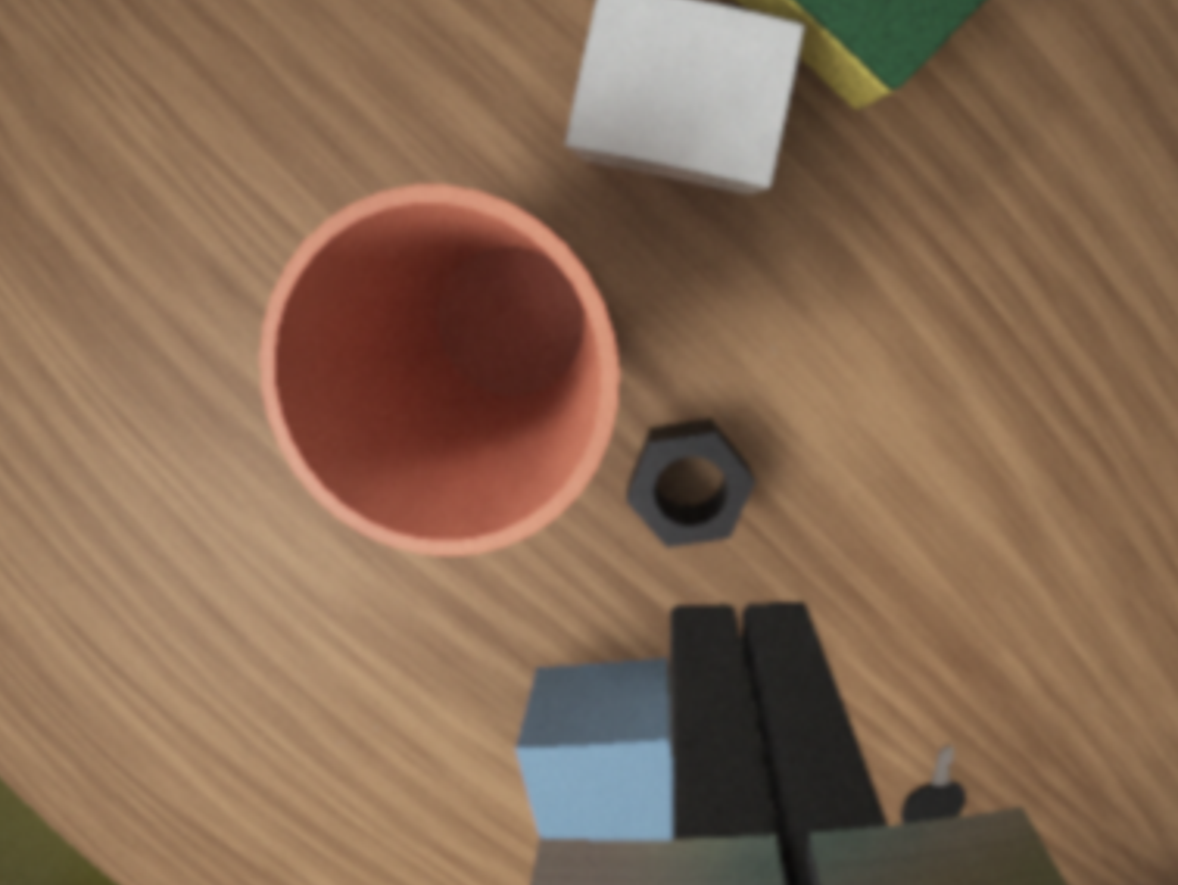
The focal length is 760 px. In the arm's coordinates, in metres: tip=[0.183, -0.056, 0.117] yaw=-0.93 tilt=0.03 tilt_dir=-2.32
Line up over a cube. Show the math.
Cube: pixel (599, 749)
Where the gripper would land: (699, 441)
Offset right in the image ~ -0.029 m
Offset up in the image ~ -0.084 m
Image right, in the arm's axes = (cos(yaw), sin(yaw)) = (cos(-0.93), sin(-0.93)) = (0.598, -0.802)
Image up, in the arm's axes = (-sin(yaw), cos(yaw)) = (0.802, 0.598)
Move = offset right * image right + offset up * image up = -0.029 * (0.598, -0.802) + (-0.084) * (0.802, 0.598) = (-0.085, -0.027) m
New position = tip + move = (0.183, -0.056) + (-0.085, -0.027) = (0.098, -0.083) m
Length of the move = sqrt((-0.085)**2 + (-0.027)**2) = 0.089 m
Lined up before the move (within 0.02 m)? 0.089 >= 0.02, so no
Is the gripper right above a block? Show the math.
Block: pixel (684, 88)
Where the gripper would land: (699, 441)
Offset right in the image ~ -0.004 m
Offset up in the image ~ 0.090 m
Image right, in the arm's axes = (cos(yaw), sin(yaw)) = (cos(-0.93), sin(-0.93)) = (0.598, -0.802)
Image up, in the arm's axes = (-sin(yaw), cos(yaw)) = (0.802, 0.598)
Move = offset right * image right + offset up * image up = -0.004 * (0.598, -0.802) + 0.090 * (0.802, 0.598) = (0.070, 0.057) m
New position = tip + move = (0.183, -0.056) + (0.070, 0.057) = (0.253, 0.001) m
Length of the move = sqrt(0.070**2 + 0.057**2) = 0.090 m
Lined up (within 0.02 m)? 0.090 >= 0.02, so no
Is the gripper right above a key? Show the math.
Key: pixel (936, 796)
Where the gripper would land: (699, 441)
Offset right in the image ~ 0.096 m
Offset up in the image ~ -0.153 m
Image right, in the arm's axes = (cos(yaw), sin(yaw)) = (cos(-0.93), sin(-0.93)) = (0.598, -0.802)
Image up, in the arm's axes = (-sin(yaw), cos(yaw)) = (0.802, 0.598)
Move = offset right * image right + offset up * image up = 0.096 * (0.598, -0.802) + (-0.153) * (0.802, 0.598) = (-0.065, -0.168) m
New position = tip + move = (0.183, -0.056) + (-0.065, -0.168) = (0.118, -0.224) m
Length of the move = sqrt((-0.065)**2 + (-0.168)**2) = 0.180 m
Lined up (within 0.02 m)? 0.180 >= 0.02, so no
